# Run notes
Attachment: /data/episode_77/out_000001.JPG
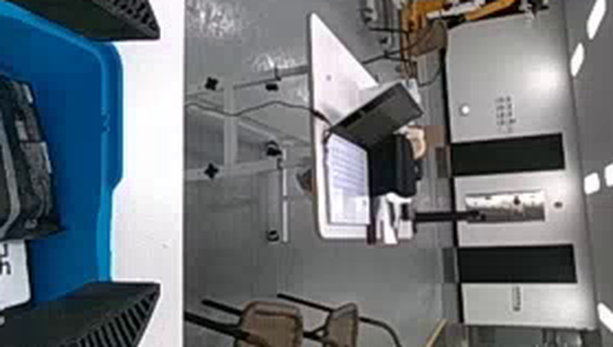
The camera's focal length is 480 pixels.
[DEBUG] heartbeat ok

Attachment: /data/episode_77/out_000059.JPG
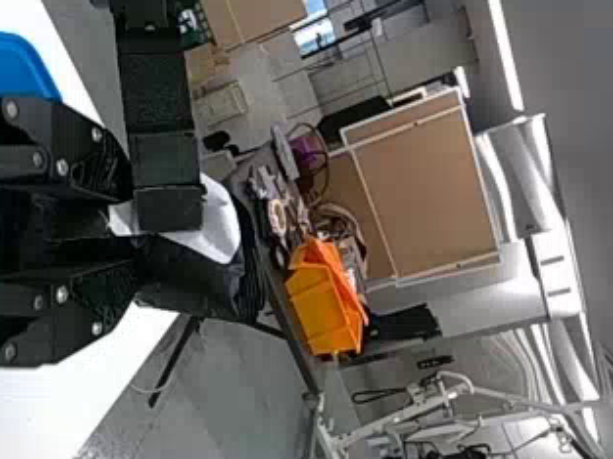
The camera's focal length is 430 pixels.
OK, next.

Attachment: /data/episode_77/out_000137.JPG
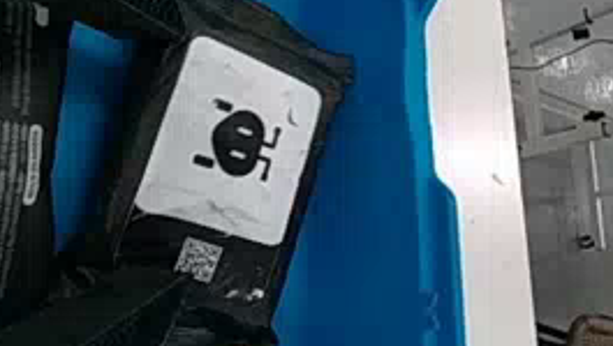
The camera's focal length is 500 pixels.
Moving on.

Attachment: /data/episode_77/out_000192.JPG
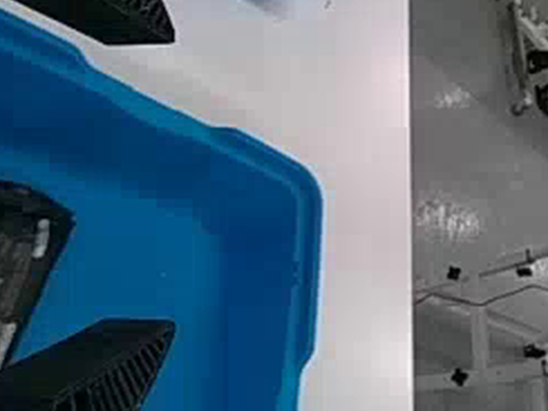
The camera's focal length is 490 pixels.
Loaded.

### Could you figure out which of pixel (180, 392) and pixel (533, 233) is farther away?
pixel (533, 233)

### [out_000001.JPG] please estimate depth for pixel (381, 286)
4.40m

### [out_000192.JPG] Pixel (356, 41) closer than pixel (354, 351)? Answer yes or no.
no

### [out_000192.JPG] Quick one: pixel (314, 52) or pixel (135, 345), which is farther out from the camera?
pixel (314, 52)

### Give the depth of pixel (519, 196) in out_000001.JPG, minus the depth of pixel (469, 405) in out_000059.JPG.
3.44m

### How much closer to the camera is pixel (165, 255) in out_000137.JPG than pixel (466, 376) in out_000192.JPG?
0.95m

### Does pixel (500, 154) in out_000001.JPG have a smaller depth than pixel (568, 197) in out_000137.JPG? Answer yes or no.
no

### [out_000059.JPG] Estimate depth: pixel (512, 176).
4.06m

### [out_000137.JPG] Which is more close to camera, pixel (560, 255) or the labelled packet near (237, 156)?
the labelled packet near (237, 156)

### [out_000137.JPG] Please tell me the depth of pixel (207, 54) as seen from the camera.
0.19m

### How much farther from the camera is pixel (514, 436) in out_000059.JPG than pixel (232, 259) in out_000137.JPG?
4.57m

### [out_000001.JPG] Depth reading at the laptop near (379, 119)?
1.34m

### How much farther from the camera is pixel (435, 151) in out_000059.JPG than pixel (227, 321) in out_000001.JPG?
1.27m

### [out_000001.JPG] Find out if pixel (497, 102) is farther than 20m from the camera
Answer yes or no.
no

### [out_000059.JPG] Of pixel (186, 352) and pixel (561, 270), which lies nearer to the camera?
pixel (186, 352)

